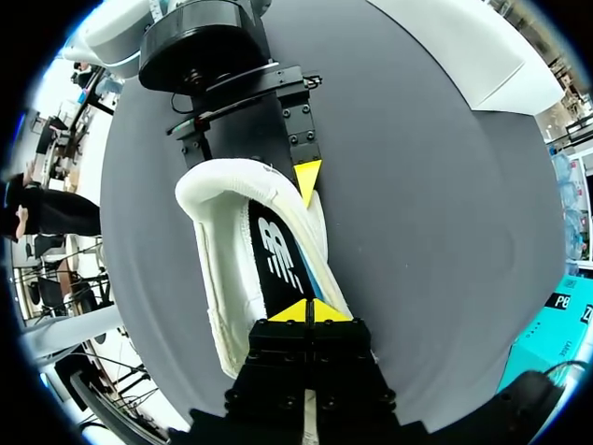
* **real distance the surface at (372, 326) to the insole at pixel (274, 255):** 0.130m.
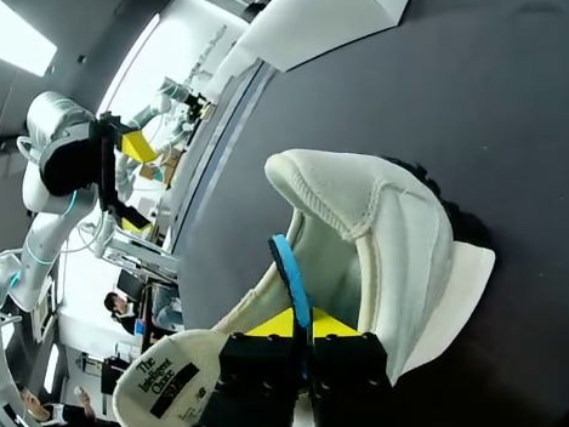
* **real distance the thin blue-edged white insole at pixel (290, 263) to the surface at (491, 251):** 0.112m.
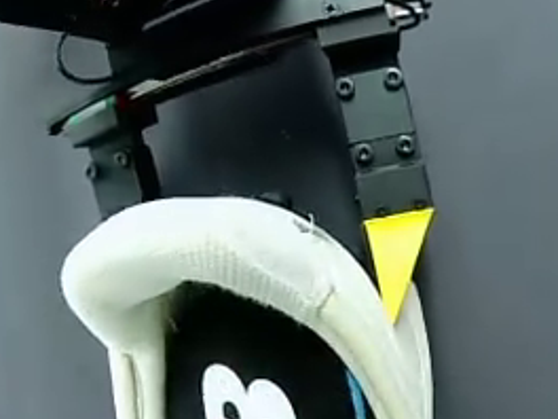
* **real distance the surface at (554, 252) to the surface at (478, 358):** 0.055m.
